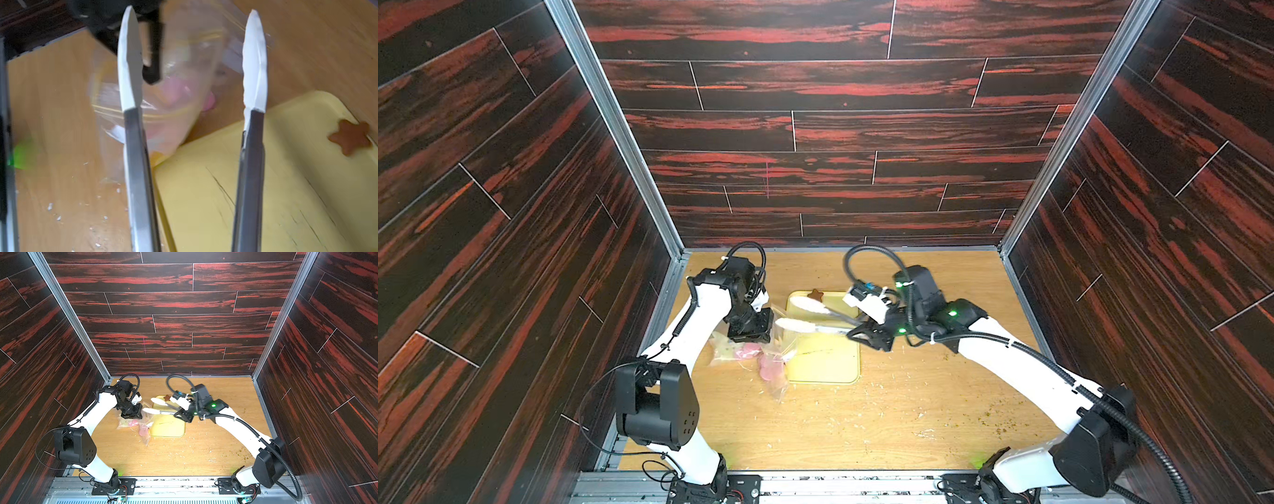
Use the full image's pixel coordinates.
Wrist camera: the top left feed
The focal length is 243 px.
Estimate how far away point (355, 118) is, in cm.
35.7
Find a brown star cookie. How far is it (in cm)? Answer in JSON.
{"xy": [350, 136], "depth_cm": 33.8}
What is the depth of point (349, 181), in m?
0.321
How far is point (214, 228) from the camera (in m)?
0.318
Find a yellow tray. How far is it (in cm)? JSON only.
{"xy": [328, 215], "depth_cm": 30.7}
